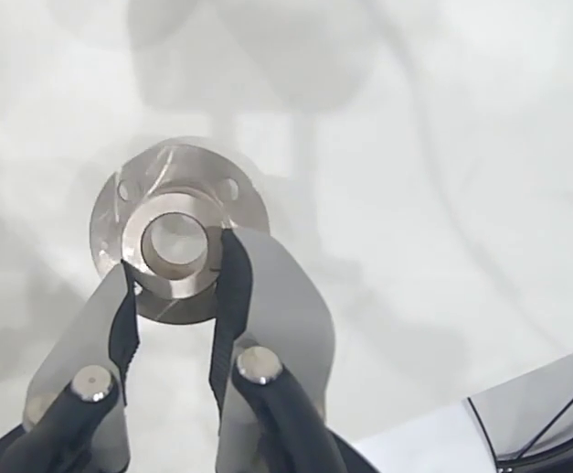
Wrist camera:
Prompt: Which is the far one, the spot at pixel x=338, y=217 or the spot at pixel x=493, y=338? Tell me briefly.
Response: That would be the spot at pixel x=493, y=338.

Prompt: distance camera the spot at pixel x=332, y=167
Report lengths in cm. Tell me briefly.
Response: That's 15.5 cm.

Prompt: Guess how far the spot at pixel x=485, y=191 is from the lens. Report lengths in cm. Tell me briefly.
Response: 16.6 cm from the camera.

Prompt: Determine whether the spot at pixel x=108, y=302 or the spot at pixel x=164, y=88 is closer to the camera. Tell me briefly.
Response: Should be the spot at pixel x=108, y=302.

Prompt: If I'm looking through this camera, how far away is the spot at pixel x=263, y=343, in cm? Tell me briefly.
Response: I'd estimate 9.5 cm.

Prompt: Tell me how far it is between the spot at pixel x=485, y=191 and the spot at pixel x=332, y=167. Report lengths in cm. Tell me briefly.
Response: Just about 5.5 cm.

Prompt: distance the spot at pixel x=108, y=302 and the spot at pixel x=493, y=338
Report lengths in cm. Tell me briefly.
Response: About 16.0 cm.

